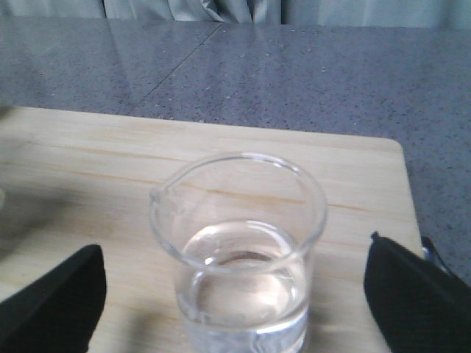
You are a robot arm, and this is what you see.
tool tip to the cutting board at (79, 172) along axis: 10.6 cm
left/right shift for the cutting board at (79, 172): left 9.5 cm
